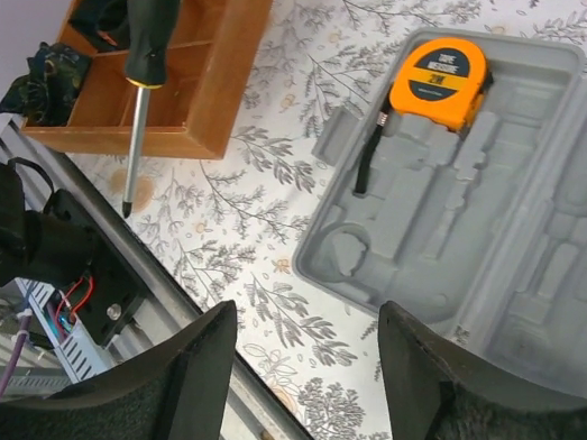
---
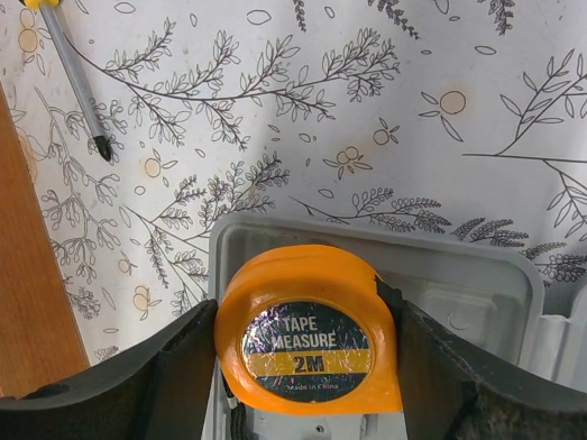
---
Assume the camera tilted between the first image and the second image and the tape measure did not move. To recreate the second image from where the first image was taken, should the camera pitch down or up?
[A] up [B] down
A
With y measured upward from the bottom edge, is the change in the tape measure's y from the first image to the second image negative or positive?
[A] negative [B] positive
A
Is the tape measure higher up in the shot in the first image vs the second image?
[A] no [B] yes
B
